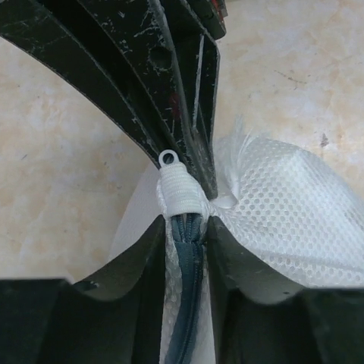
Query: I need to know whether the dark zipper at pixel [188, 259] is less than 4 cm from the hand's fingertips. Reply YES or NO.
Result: YES
